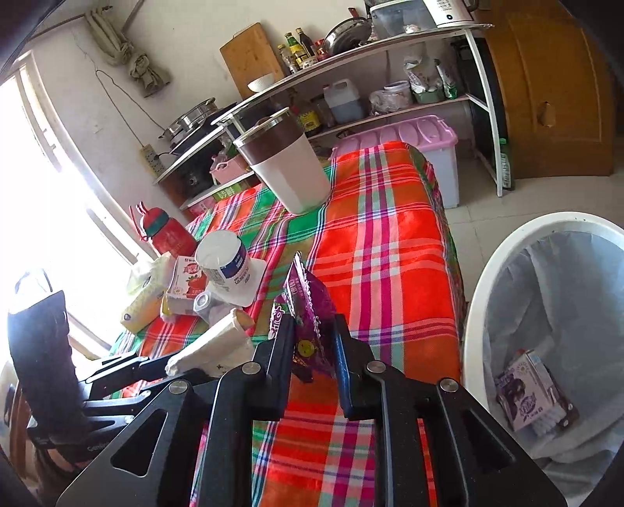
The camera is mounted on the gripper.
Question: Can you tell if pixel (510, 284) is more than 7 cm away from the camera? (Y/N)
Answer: Y.

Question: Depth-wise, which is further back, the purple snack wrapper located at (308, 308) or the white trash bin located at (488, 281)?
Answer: The white trash bin.

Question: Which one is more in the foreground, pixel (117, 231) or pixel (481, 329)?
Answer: Pixel (481, 329).

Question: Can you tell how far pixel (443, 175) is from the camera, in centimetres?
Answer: Approximately 75 cm.

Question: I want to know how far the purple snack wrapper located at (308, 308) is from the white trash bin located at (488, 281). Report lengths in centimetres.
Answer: Approximately 13 cm.

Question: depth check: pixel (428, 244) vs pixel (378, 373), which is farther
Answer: Pixel (428, 244).

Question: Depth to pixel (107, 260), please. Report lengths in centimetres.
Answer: Approximately 105 cm.

